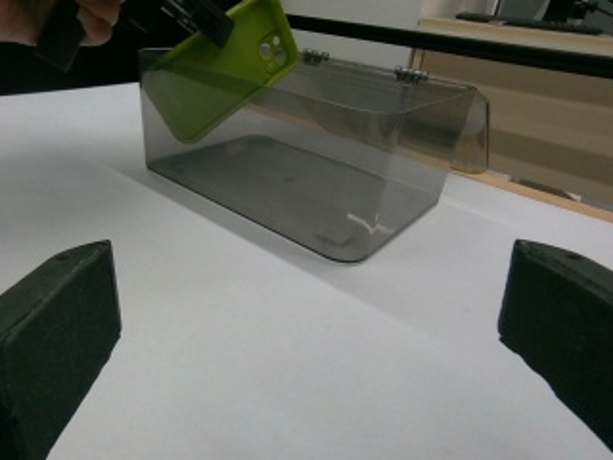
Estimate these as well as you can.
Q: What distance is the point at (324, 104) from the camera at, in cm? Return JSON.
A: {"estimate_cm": 23.2}
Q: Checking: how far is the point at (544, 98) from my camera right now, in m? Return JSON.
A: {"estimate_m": 1.289}
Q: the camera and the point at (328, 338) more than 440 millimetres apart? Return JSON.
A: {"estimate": false}
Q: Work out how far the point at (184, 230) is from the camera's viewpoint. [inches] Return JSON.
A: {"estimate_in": 11.1}
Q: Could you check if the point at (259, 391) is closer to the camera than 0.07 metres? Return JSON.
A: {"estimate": false}
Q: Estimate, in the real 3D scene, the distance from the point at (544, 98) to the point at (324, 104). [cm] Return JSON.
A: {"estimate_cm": 130.5}
